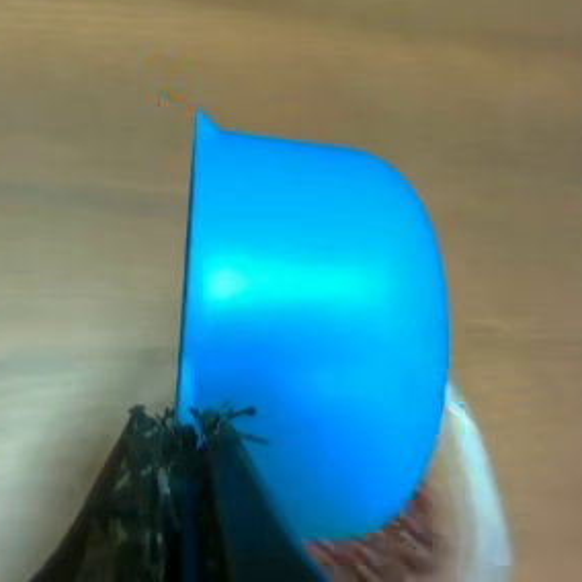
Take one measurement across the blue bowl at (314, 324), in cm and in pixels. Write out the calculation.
Actual size ~ 4.4 cm
Edge pixels: (184, 321), (448, 339)
Size in the image = sqrt((448 - 184)**2 + (339 - 321)**2) = 265 px
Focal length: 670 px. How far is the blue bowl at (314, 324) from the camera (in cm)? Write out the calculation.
Distance from the camera = focal length * actual size / size in the image = 670 * 4.4 / 265 = 11.1 cm
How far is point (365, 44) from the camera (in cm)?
49.6
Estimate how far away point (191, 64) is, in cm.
44.5
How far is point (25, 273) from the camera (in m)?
0.35
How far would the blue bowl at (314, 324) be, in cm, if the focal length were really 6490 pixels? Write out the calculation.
Distance from the camera = focal length * actual size / size in the image = 6490 * 4.4 / 265 = 107.8 cm
